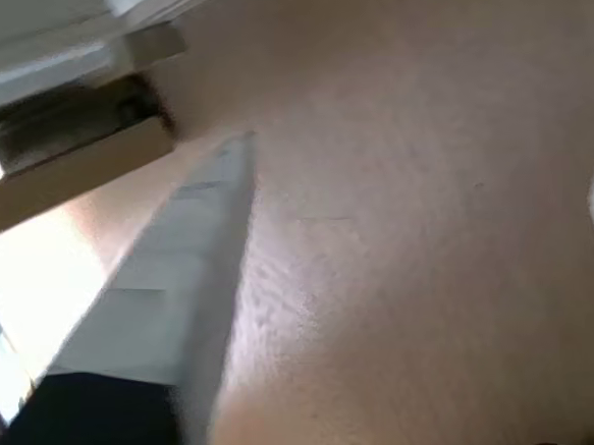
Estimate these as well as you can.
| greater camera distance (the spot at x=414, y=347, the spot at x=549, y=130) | the spot at x=414, y=347 |
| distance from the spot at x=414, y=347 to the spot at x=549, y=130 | 0.282 meters |
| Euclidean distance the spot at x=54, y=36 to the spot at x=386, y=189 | 0.301 meters |
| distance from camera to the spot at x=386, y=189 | 0.534 meters |
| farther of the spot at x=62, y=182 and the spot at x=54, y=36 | the spot at x=62, y=182 |
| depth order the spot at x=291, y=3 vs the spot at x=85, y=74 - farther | the spot at x=85, y=74 |
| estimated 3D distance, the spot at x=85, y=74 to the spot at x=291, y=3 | 0.231 meters |
